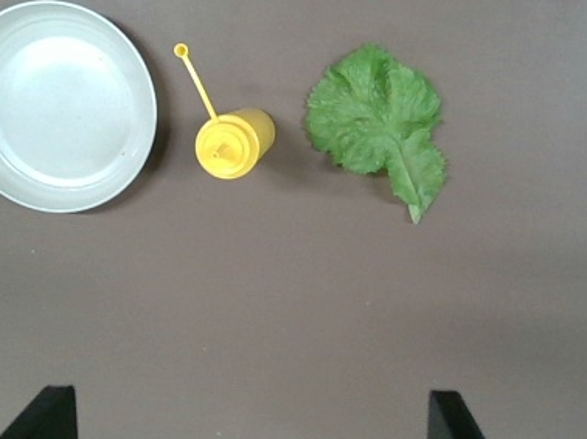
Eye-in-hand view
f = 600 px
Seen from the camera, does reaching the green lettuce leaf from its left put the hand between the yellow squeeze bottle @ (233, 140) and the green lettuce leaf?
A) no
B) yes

B) yes

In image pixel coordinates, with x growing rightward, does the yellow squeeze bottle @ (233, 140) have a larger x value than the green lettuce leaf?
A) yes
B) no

B) no

